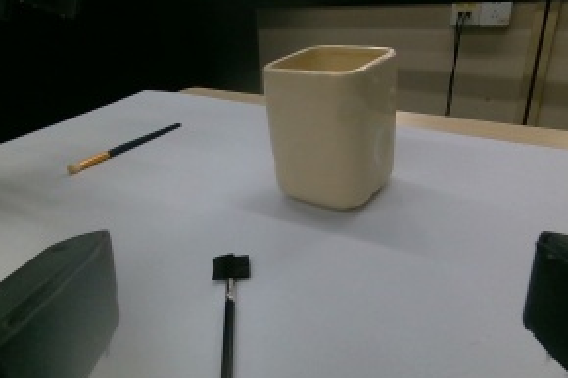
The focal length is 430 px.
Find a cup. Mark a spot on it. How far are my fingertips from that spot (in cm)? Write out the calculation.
Where the fingertips would meet: pixel (314, 240), depth ≈ 11.2 cm
Cup: pixel (333, 122), depth ≈ 29.5 cm
Forward = object depth - fingertip depth = 29.5 - 11.2 = 18.3 cm
Right of the fingertips ≈ 2.8 cm
Down from the fingertips ≈ -7.1 cm
Total distance = sqrt(forward^2 + right^2 + down^2) = sqrt(18.3^2 + 2.8^2 + (-7.1)^2) = 19.8 cm
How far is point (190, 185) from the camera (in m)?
0.411
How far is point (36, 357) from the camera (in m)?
0.062
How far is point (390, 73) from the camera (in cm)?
31.3
